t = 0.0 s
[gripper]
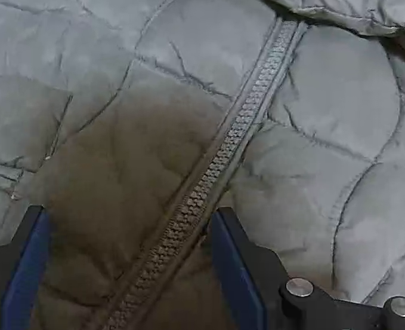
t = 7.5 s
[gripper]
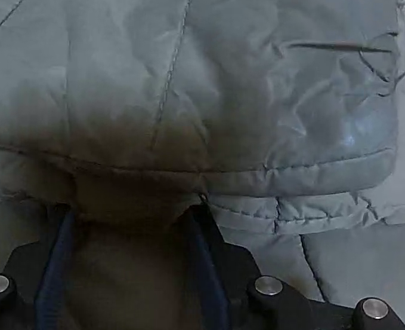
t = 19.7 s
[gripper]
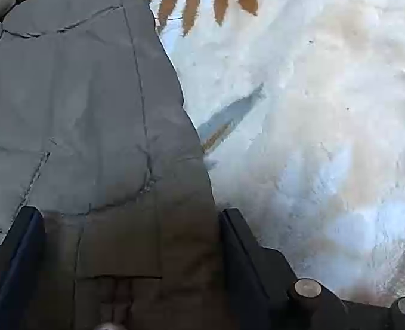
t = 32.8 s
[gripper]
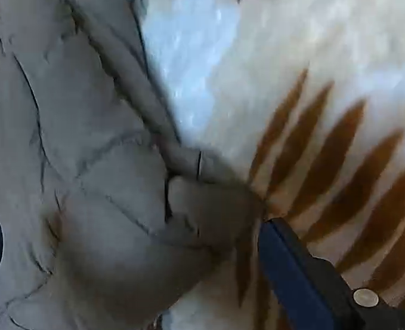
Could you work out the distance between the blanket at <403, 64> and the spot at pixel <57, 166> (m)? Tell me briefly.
I get 0.164 m.
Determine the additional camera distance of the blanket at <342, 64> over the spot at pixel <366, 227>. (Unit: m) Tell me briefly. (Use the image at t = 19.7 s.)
Around 0.030 m deeper.
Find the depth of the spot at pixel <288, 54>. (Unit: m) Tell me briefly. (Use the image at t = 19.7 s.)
Roughly 0.152 m.
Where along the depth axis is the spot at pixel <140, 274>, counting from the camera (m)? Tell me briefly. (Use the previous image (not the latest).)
Depth: 0.106 m.
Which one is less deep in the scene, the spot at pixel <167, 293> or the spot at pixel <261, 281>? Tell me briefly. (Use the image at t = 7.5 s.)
The spot at pixel <261, 281>, by the look of it.
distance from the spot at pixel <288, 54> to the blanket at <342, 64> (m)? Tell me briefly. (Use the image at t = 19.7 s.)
Approximately 0.025 m.
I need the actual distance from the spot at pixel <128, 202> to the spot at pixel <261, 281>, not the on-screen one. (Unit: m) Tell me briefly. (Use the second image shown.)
I'd say 0.053 m.
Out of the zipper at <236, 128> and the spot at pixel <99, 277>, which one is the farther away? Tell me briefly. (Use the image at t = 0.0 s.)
The zipper at <236, 128>, I'd say.
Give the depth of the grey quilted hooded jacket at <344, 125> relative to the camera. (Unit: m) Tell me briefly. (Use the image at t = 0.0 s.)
It's roughly 0.143 m from the lens.
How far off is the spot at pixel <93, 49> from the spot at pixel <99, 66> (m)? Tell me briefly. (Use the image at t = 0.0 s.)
Somewhere around 0.010 m.
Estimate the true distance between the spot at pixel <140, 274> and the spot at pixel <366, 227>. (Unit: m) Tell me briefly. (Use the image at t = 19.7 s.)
0.073 m
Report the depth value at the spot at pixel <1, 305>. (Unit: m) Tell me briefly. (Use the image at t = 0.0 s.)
The camera is 0.060 m from the spot at pixel <1, 305>.
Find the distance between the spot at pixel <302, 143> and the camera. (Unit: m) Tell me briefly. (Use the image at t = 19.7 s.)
Roughly 0.132 m from the viewpoint.
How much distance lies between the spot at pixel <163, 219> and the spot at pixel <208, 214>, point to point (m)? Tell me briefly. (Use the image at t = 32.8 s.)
Around 0.020 m, point to point.
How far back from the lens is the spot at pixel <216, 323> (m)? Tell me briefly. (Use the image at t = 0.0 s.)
Estimated at 0.112 m.
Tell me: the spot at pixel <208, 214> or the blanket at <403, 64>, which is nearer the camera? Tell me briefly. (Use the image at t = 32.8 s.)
The blanket at <403, 64>, I think.
